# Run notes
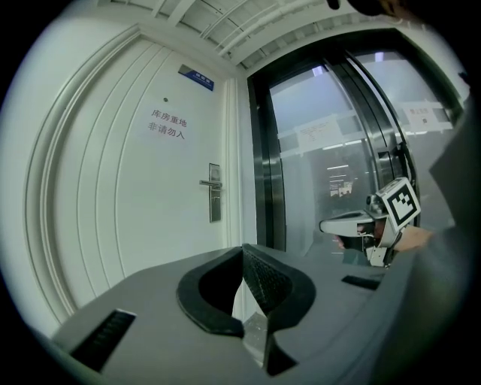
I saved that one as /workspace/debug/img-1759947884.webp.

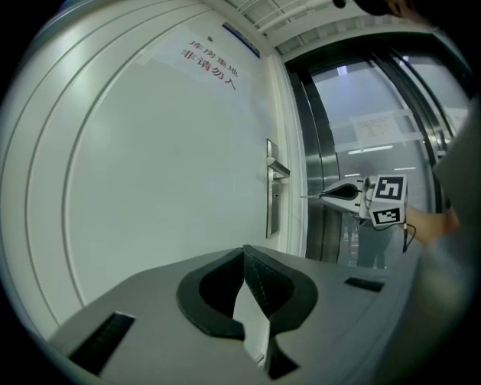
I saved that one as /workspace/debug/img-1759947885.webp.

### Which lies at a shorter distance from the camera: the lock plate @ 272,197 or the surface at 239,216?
The surface at 239,216.

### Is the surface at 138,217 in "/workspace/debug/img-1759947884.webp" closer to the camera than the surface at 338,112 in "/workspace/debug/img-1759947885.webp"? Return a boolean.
True

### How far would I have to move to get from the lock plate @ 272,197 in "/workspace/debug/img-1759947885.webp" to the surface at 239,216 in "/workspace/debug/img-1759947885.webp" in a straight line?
14.3 cm.

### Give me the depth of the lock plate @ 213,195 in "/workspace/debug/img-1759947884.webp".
62.9 cm.

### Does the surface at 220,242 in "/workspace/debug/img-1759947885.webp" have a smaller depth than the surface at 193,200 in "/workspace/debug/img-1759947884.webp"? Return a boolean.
True

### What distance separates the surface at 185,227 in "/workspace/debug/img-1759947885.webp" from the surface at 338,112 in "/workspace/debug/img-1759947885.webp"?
116.5 cm.

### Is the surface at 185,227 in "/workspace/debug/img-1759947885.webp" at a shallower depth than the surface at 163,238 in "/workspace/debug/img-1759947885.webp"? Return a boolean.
False

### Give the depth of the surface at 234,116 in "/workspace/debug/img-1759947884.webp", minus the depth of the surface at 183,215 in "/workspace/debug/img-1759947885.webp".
61.4 cm.

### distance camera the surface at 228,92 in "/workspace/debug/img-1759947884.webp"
79.4 cm.

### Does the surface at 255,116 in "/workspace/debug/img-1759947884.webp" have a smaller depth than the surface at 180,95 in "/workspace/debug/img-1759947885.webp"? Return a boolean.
False

